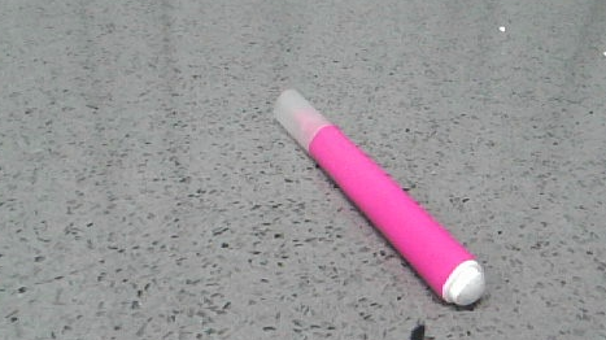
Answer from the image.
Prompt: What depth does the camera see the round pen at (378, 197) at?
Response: 22.1 cm

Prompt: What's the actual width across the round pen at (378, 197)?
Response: 1.6 cm

